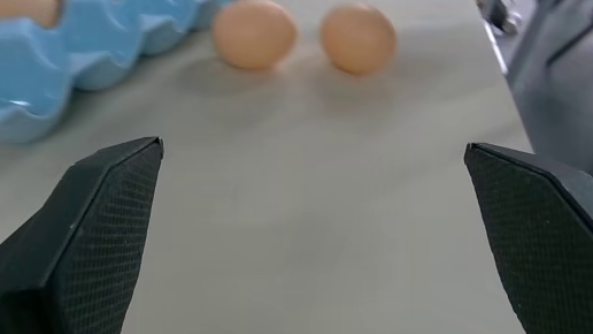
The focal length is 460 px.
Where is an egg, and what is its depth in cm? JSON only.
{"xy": [255, 31], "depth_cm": 26.0}
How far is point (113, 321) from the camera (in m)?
0.073
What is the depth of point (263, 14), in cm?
26.2
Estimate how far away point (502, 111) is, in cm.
28.0
